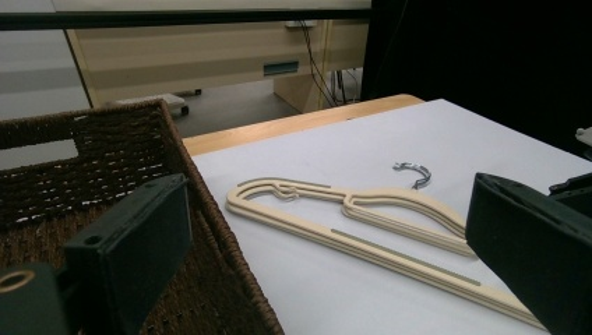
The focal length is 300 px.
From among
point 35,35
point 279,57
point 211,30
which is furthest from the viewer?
point 279,57

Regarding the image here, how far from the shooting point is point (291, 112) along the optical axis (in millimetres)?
2032

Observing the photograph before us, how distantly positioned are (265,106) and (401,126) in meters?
1.60

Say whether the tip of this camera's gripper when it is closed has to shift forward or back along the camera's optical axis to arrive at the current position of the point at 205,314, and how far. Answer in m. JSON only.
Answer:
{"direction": "forward", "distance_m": 0.141}

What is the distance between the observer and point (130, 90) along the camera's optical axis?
1323 millimetres

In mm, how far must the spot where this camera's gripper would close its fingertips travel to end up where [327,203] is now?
280

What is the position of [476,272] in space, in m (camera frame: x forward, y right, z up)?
(0.311, 0.187, -0.109)

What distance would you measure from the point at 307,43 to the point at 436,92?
0.71 metres

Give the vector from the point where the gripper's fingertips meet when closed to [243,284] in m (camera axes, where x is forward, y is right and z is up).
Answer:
(0.037, -0.036, -0.051)

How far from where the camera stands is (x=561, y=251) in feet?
0.21

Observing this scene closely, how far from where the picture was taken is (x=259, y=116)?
195.3 centimetres

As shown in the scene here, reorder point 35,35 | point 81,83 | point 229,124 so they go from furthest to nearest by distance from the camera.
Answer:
point 229,124, point 81,83, point 35,35

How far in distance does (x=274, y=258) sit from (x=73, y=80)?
1265 millimetres

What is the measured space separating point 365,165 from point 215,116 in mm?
1624

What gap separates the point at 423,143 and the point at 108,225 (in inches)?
21.51

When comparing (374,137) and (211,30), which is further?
(211,30)

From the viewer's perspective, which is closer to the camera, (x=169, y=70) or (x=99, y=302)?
(x=99, y=302)

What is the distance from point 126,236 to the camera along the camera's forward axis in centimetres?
6.3

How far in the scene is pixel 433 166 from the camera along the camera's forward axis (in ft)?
1.56

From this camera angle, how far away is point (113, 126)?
323 mm

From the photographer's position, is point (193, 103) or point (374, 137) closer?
point (374, 137)

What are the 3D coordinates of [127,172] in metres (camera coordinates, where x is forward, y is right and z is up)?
(0.354, -0.198, -0.006)

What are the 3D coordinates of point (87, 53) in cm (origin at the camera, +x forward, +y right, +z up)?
(117.8, -82.0, 44.7)

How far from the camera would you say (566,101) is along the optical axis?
2.875ft

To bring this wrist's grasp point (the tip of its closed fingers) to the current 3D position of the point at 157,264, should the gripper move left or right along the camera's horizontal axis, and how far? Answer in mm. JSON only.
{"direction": "left", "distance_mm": 44}

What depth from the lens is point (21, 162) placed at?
119.6cm

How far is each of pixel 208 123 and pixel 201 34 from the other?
0.60m
